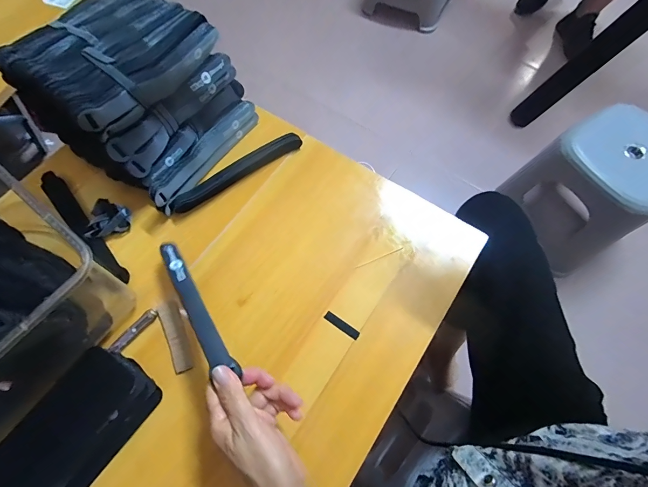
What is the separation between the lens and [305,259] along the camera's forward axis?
44.8 cm

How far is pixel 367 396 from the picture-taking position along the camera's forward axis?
381mm

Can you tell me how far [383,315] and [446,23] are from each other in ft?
4.689

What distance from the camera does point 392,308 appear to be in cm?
41.3

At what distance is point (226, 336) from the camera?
398 millimetres

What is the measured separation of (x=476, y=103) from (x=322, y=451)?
1.595 metres

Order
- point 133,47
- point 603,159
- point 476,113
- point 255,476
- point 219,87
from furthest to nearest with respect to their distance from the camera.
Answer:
point 476,113 → point 603,159 → point 219,87 → point 133,47 → point 255,476

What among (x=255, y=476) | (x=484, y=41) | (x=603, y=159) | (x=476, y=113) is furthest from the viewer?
(x=476, y=113)

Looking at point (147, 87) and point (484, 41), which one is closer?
point (147, 87)

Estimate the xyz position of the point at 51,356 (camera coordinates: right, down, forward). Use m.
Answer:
(-0.294, 0.122, 0.364)

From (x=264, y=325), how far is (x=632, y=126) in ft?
3.056

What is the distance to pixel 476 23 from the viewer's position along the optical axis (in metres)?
1.333

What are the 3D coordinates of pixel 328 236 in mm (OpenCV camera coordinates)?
(5, -9, 458)

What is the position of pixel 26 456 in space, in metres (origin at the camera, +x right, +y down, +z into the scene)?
(-0.289, 0.206, 0.327)

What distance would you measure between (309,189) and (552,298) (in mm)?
373

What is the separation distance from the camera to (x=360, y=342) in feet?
1.327

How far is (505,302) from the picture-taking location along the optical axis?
0.507 meters

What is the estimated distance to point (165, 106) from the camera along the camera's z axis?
0.430 m

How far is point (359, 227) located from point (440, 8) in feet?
4.367

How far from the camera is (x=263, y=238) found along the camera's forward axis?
458 millimetres

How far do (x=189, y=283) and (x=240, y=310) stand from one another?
0.230 ft

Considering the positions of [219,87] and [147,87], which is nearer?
[147,87]

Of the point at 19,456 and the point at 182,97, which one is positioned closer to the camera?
the point at 19,456
